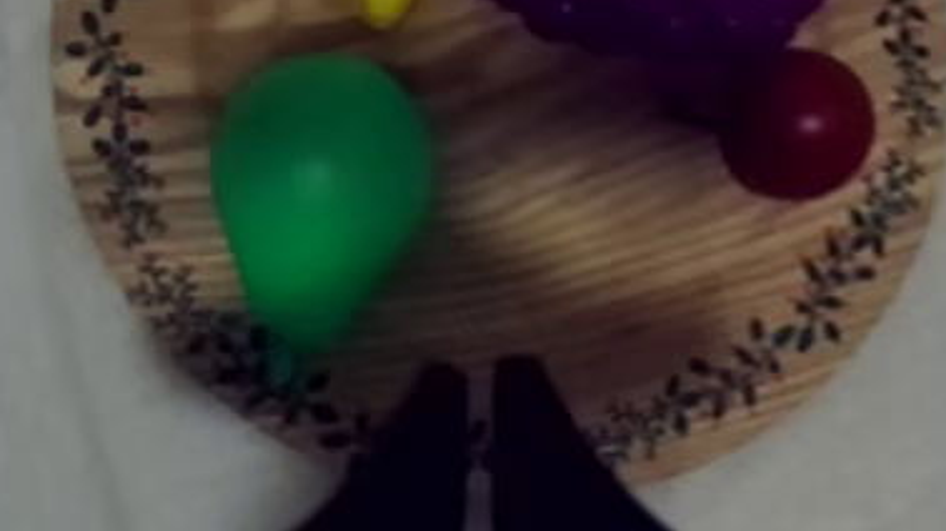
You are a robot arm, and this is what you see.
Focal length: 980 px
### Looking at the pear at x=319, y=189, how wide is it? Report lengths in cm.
5.9 centimetres.

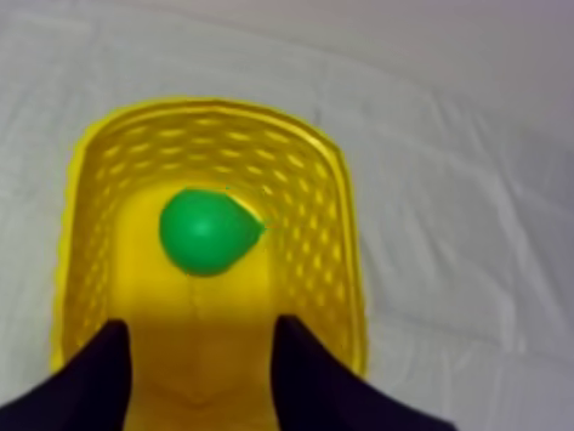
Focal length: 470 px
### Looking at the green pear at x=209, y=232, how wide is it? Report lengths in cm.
6.7 centimetres.

